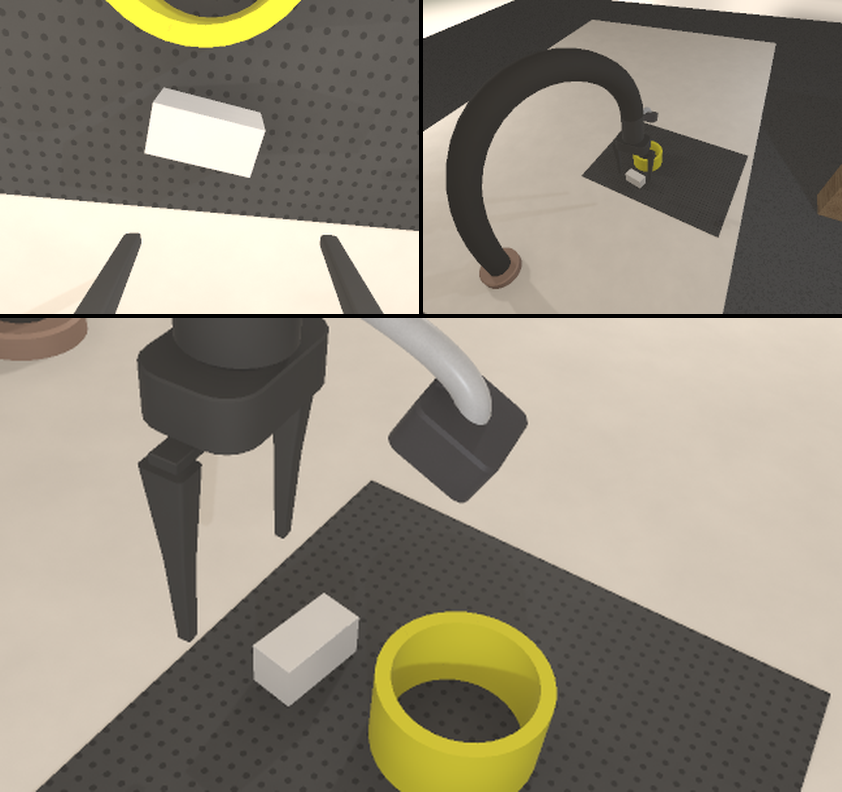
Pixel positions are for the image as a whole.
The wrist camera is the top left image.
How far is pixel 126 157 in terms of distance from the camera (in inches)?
8.19

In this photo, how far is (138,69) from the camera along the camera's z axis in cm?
18.6

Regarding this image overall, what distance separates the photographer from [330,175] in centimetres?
20.5

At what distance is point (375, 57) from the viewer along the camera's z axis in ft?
0.57

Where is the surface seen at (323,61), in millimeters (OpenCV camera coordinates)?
(60, -50, 178)

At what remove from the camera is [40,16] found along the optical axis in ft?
0.58

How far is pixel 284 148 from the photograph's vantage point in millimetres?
200

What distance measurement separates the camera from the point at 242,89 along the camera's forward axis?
187 mm

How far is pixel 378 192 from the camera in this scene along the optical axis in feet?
0.68

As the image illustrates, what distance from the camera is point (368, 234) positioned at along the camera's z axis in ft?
0.73
